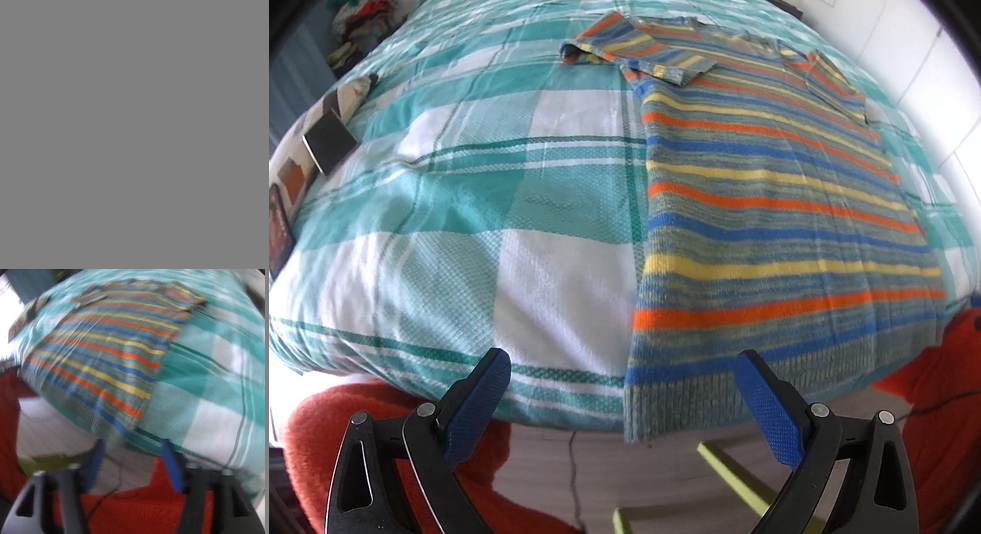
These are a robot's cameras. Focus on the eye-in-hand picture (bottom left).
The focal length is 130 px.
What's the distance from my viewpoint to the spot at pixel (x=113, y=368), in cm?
I'd estimate 19.1 centimetres.
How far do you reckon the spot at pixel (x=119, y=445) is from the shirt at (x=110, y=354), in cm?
Around 14.7 centimetres.
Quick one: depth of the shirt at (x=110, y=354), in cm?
Maybe 20.1 centimetres.
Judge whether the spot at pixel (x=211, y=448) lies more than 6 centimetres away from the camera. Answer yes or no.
Yes.
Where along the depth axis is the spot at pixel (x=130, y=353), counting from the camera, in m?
It's about 0.194 metres away.
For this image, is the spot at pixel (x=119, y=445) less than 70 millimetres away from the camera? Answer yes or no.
No.
